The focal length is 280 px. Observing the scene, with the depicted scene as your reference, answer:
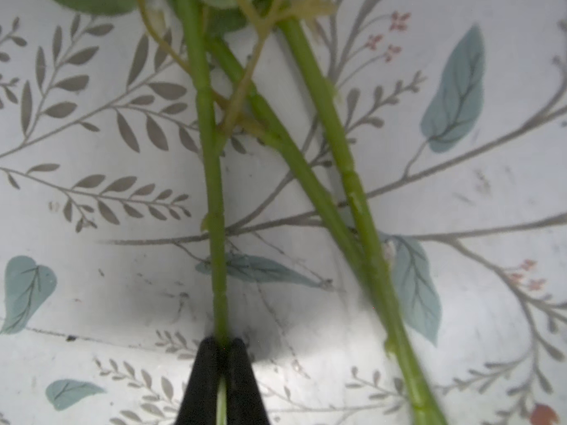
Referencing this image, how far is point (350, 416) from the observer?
0.353 feet

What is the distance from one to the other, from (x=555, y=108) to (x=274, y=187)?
3.10 inches

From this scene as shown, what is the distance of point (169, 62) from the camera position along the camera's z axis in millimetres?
75

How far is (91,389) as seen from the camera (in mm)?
94

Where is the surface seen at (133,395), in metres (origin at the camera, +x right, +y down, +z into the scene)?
(-0.055, 0.063, 0.096)

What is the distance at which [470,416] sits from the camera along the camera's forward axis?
11.2 centimetres

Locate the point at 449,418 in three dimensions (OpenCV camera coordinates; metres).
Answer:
(0.053, 0.064, 0.111)

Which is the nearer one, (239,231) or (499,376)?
(239,231)

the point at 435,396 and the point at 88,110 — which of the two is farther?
the point at 435,396

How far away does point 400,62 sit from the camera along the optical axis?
0.085 meters

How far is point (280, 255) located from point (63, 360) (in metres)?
0.087

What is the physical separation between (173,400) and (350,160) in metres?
0.098

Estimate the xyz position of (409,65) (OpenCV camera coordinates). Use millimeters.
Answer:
(34, -39, 85)

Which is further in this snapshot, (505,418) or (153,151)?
(505,418)

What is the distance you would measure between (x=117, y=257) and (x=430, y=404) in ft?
0.370

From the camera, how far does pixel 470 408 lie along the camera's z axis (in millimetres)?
111

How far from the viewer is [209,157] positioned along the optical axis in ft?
0.265

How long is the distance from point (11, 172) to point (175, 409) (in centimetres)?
9.6

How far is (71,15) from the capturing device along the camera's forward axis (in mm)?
68

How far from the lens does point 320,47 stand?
8.1 cm
